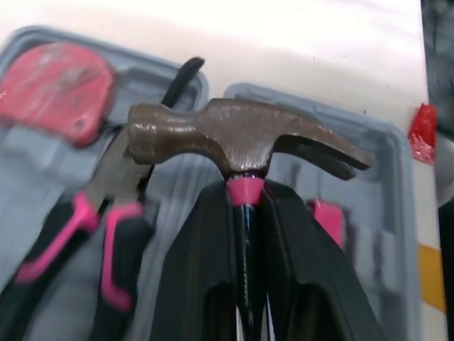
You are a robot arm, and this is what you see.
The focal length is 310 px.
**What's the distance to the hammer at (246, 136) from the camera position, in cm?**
10 cm

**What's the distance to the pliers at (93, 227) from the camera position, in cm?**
15 cm

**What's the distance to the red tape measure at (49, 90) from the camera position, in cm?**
17 cm

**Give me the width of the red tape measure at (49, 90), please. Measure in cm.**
6 cm

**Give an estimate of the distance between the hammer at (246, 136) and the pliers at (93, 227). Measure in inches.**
4 in

